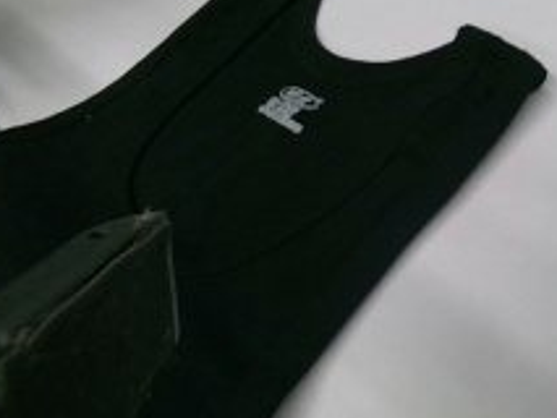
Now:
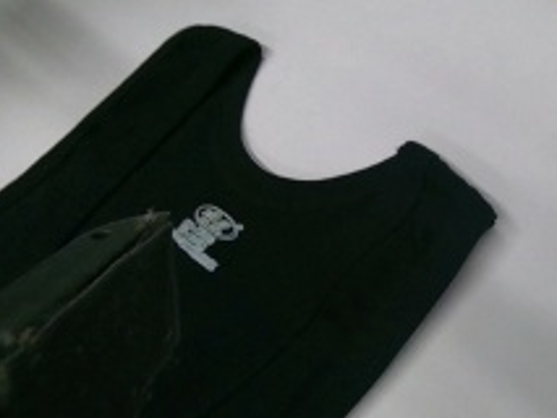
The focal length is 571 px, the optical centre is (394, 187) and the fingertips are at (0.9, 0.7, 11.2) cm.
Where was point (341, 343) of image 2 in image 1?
[417, 173]
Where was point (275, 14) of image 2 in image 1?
out of view
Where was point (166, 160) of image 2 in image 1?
[250, 57]
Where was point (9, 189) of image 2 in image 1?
[112, 87]
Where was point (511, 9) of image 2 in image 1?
out of view
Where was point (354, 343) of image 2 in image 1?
[428, 171]
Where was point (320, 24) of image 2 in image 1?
out of view
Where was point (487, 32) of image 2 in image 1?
out of view
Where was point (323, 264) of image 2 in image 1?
[396, 120]
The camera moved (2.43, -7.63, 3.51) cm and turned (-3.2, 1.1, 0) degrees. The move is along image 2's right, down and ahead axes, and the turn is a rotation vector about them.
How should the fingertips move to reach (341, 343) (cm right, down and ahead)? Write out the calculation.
Same point in image 1: (417, 173)
Lens distortion: small
With the camera's turn undone = (417, 173) rotated by (3.2, -1.1, 0) degrees = (406, 141)
Parallax in y = 141 − 343 = -202 px
Pixels from centre = 141 − 187 = -46 px
Depth = (focal length × move down − pixels from centre × move ahead) ÷ parallax = (571 × (-7.63) − (-46) × 3.51) ÷ (-202) = (-4356.73 − (-161.46)) ÷ (-202) = -4195.27 ÷ (-202) = 20.8 cm
Right of the camera = (x − centre x) × depth ÷ focal length = (341 − 394) × 20.8 ÷ 571 = -1.9 cm
Down from the camera = (y − centre y) × depth ÷ focal length = (343 − 187) × 20.8 ÷ 571 = 5.7 cm
From the fingertips = (right, down, depth) − fingertips = (-1.9, 5.7, 20.8) − (0.9, 0.7, 11.2) = (-2.8, 5.0, 9.6) cm
Would the fingertips close on that exact spot? no
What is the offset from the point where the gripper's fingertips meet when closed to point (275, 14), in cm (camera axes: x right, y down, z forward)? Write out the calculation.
Same point in image 1: out of view, so can't triangulate
Estimated depth ≈ 31.3 cm
Right of the camera = (x − centre x) × depth ÷ focal length = (275 − 394) × 31.3 ÷ 571 = -6.5 cm
Down from the camera = (y − centre y) × depth ÷ focal length = (14 − 187) × 31.3 ÷ 571 = -9.5 cm
From the fingertips = (right, down, depth) − fingertips = (-6.5, -9.5, 31.3) − (0.9, 0.7, 11.2) = (-7.4, -10.2, 20.1) cm
Would the fingertips close on that exact spot? no
